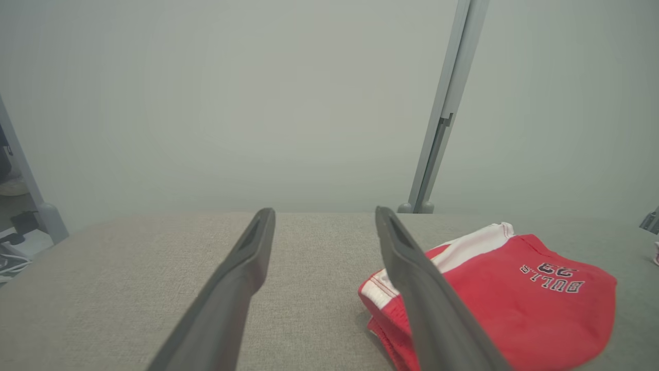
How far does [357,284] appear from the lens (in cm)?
27.4

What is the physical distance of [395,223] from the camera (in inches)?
3.64

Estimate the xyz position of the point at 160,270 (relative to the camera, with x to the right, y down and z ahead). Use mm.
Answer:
(-192, 84, 277)

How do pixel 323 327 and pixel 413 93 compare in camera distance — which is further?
pixel 413 93

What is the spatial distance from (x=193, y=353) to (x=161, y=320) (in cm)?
22.6

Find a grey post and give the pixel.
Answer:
(442, 114)

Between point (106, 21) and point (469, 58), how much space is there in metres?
0.790

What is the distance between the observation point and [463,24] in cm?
56.3

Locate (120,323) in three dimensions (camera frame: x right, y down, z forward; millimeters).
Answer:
(-188, 115, 215)

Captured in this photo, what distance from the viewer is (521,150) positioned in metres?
0.725

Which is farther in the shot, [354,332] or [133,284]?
[133,284]

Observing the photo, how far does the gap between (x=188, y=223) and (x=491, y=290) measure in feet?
1.309

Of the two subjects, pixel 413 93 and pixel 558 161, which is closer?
pixel 413 93

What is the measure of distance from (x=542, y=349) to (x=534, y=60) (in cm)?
71.5

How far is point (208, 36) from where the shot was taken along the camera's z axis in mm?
506

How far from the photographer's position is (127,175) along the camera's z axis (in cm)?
60.8

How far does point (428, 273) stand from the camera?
0.233ft

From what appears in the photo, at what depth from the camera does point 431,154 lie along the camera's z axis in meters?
0.710
